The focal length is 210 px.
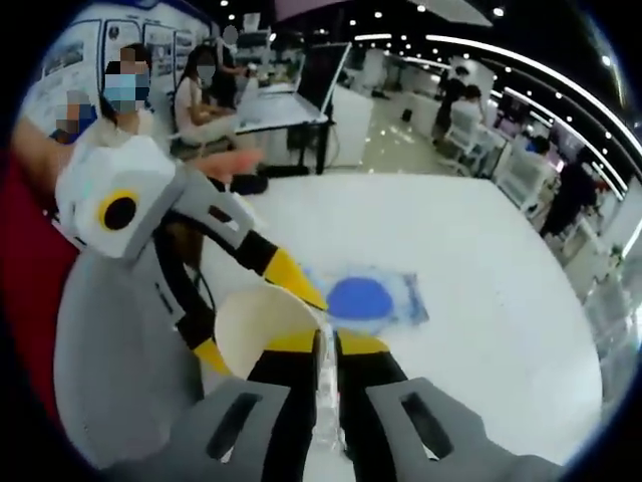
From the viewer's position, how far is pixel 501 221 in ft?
1.911

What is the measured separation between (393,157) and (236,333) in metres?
2.990

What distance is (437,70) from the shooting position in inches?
137.73

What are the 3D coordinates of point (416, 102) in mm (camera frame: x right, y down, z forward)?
(2046, -3001, 3775)

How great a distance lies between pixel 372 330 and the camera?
0.990 feet

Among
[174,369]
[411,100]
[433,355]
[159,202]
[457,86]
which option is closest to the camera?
[159,202]

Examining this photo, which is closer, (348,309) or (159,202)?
(159,202)

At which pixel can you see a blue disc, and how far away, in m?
[364, 299], 0.331 m

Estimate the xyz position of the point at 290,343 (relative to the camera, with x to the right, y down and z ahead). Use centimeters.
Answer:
(-1.6, 5.0, 9.0)

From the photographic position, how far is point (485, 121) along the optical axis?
213.5cm

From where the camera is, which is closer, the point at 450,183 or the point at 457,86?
the point at 450,183

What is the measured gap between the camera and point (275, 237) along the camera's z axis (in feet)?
1.366

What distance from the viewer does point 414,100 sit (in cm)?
385.2

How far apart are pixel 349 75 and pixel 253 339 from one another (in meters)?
6.006

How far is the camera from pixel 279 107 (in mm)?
622

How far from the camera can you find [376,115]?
4229 millimetres

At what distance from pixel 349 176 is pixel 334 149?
1549 mm

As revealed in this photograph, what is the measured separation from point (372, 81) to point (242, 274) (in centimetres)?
611.8
